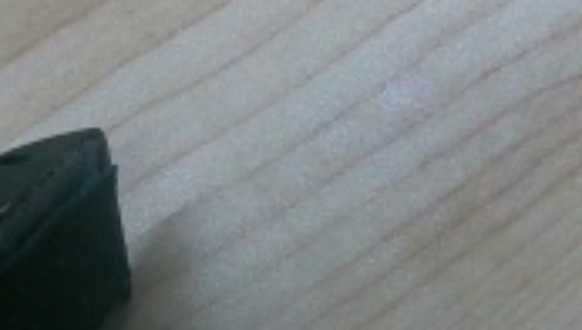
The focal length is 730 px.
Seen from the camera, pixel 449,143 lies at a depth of 10.1 cm.
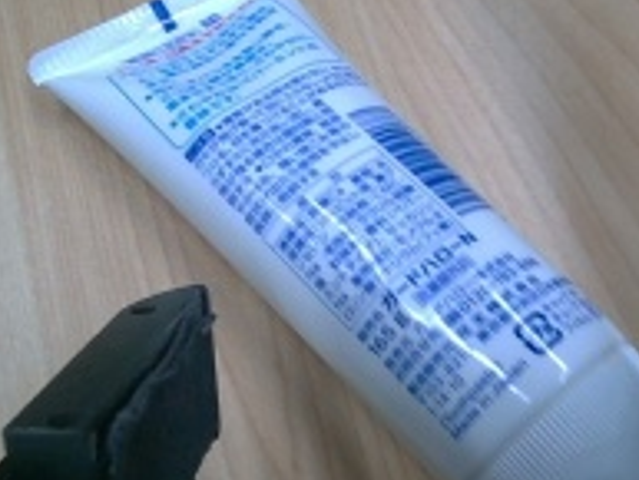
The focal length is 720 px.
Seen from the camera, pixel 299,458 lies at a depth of 13.7 cm.
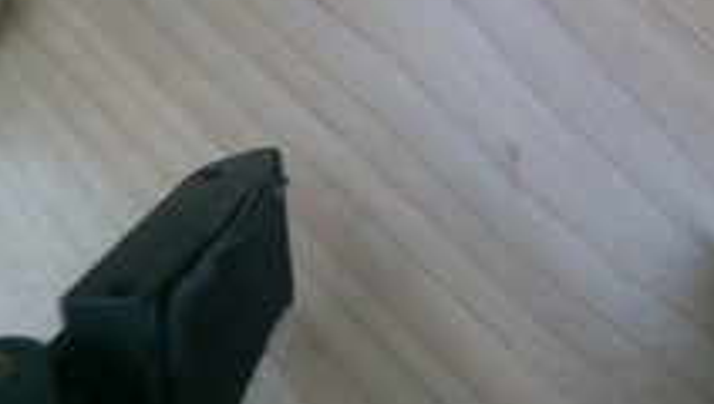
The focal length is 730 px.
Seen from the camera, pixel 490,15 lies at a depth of 12.4 cm.
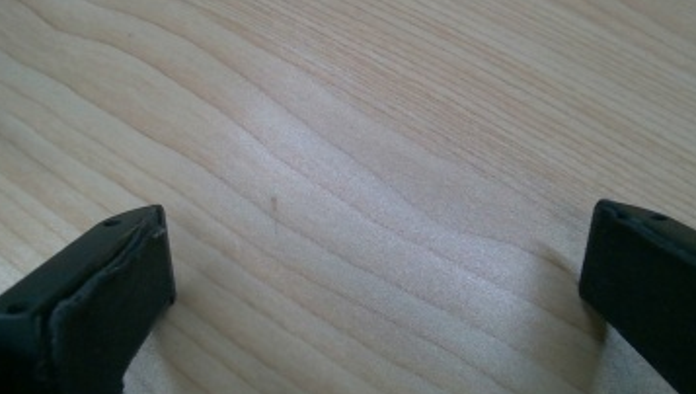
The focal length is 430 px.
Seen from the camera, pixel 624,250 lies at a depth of 7.4 cm.
